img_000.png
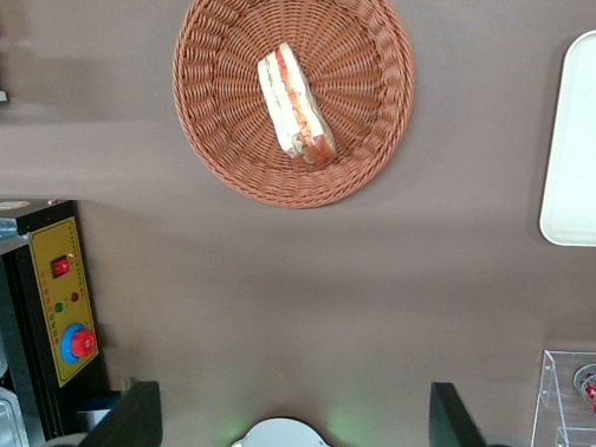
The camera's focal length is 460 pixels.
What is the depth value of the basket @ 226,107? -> Approx. 62.1cm
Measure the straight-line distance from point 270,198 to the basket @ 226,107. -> Approx. 13.6cm
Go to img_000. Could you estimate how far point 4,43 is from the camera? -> Approx. 66.1cm
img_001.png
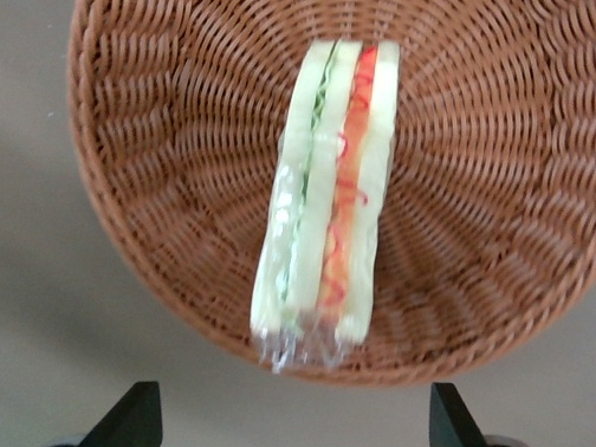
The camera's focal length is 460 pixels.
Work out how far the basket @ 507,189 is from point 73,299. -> Approx. 31.4cm
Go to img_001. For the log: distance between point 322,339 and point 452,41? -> Approx. 17.0cm
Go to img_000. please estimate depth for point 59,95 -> Approx. 66.7cm
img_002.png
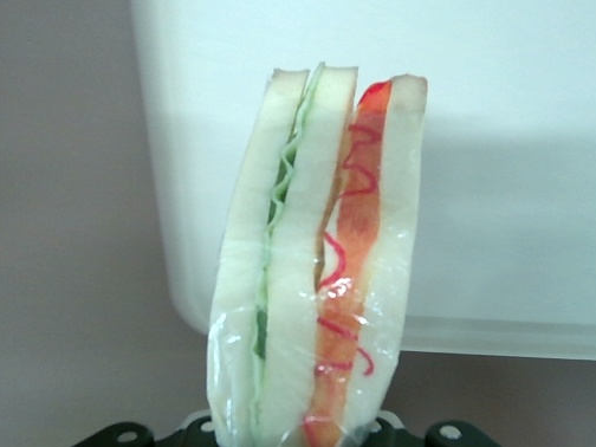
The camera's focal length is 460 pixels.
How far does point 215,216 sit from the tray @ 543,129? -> Approx. 18.6cm
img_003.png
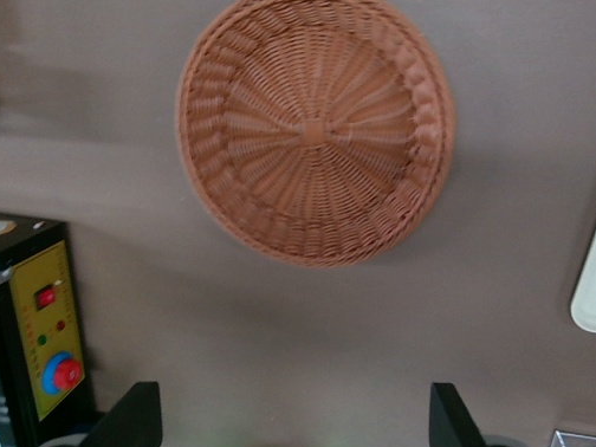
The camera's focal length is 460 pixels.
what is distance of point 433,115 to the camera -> Approx. 46.3cm
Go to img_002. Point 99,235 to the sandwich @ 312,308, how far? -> Approx. 22.8cm
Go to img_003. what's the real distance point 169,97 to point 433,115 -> Approx. 30.5cm
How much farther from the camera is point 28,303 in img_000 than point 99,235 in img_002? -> 32.2cm
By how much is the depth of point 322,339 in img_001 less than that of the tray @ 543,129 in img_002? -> 4.6cm
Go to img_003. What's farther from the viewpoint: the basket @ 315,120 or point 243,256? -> Point 243,256
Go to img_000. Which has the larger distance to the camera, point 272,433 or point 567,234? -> Point 272,433
